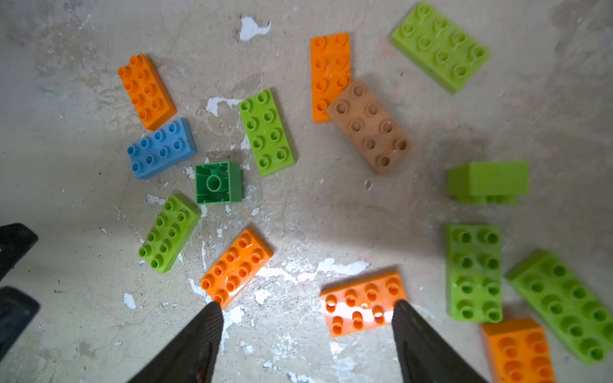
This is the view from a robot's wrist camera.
(1) Which thirds line could the blue brick near (x=162, y=149) reach without crossing the centre of the frame: right or left?
Solution: left
(2) Seen from the camera, is the motion right or left when the hand shifts sideways from where the dark green square is to where the tipped lime brick near (x=488, y=180) is?
Solution: right
(3) When the tipped lime brick near (x=488, y=180) is pulled away from the tan brick near (x=368, y=125), which side of the tipped lime brick near (x=488, y=180) goes last, left or right?
Solution: left
(4) Annotating this image, I draw a line starting at the gripper and ending at the dark green square. Does it head right or left?
Solution: left
(5) Does the tipped lime brick near (x=488, y=180) miss out on being the more distant of it and the blue brick near (x=162, y=149) from the lens?
Solution: yes
(6) Dragging the blue brick near (x=162, y=149) to the right in the image: away from the centre or toward the centre?
Solution: toward the centre
